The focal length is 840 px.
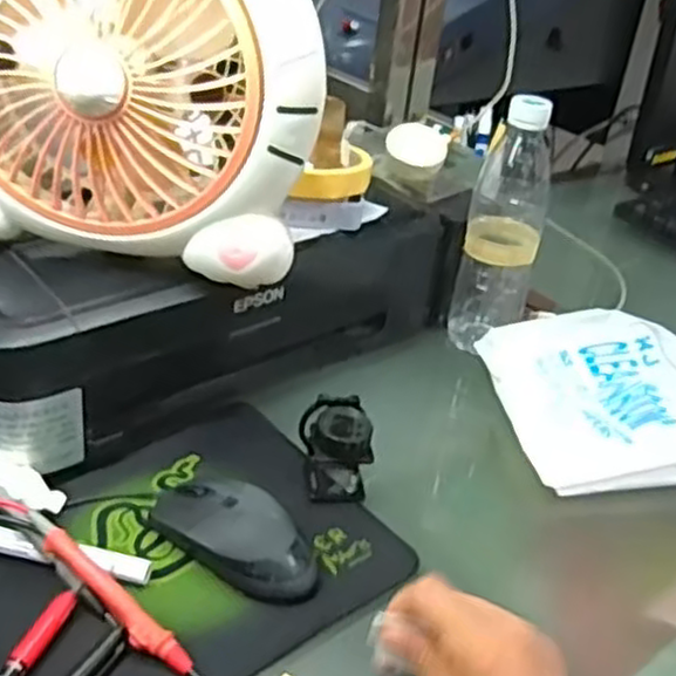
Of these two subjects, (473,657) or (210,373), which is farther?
(210,373)

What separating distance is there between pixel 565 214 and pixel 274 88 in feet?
2.161

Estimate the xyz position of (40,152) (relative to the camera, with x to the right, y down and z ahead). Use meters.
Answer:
(-0.183, -0.114, 0.517)

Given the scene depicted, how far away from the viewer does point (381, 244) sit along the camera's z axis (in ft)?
2.196

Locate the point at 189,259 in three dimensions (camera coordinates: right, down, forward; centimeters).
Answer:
(-9.7, -5.1, 54.4)

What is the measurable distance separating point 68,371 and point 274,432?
168mm

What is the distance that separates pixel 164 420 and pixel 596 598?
317 mm

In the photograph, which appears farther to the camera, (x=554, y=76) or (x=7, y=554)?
(x=554, y=76)

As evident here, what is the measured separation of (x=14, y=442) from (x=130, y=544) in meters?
0.097

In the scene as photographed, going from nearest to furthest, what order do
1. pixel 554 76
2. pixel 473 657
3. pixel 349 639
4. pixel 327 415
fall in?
pixel 473 657 < pixel 349 639 < pixel 327 415 < pixel 554 76

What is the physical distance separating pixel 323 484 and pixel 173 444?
4.72 inches

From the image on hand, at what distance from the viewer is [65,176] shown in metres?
0.520

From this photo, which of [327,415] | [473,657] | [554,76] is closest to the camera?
[473,657]

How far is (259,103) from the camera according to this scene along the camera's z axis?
492mm

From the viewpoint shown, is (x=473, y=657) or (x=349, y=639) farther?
(x=349, y=639)

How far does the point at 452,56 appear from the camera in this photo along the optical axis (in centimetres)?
142.2

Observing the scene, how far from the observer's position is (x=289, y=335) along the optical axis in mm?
659

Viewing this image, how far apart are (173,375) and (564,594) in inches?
11.85

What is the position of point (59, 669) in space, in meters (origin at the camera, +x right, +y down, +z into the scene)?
(-0.144, 0.172, 0.436)

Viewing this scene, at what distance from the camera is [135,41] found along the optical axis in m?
0.478

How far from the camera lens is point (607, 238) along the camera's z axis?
40.98 inches

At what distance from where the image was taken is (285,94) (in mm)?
491

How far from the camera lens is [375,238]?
66.4 cm
